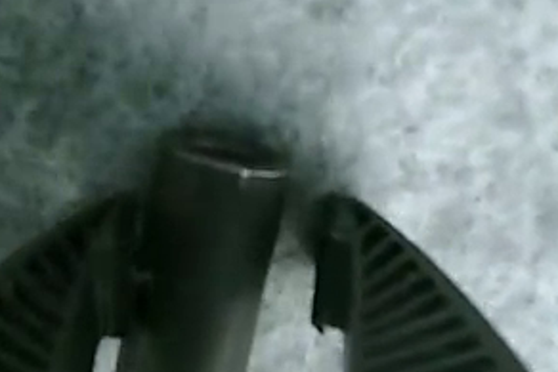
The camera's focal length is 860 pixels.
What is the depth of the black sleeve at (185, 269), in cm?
10.9
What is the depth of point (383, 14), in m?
0.113
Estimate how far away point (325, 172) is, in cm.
11.6
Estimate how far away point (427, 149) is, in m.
0.115
